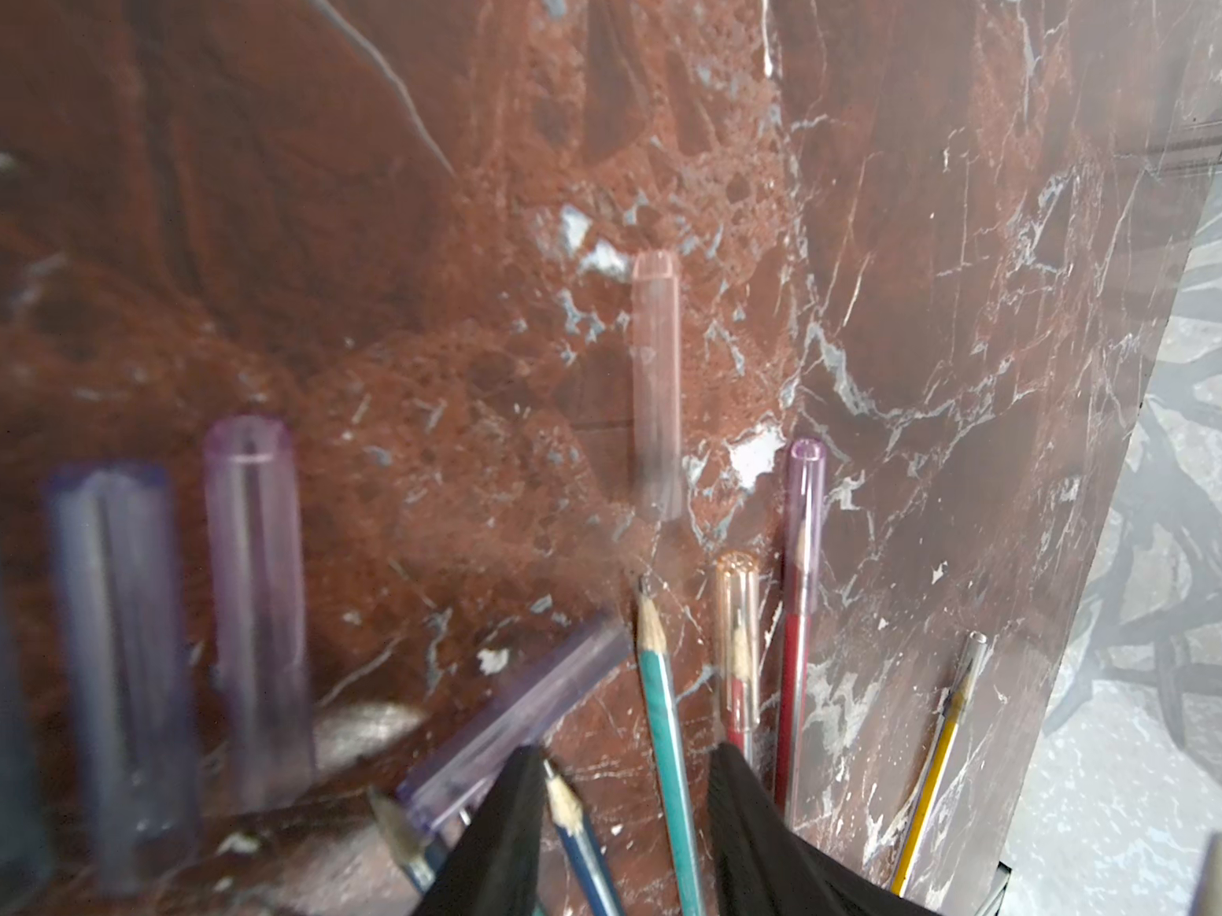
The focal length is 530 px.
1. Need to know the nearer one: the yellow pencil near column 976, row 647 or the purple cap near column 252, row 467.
The closer one is the purple cap.
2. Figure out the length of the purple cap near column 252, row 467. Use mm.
I'd say 54 millimeters.
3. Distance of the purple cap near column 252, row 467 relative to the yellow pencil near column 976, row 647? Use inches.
I get 13.3 inches.
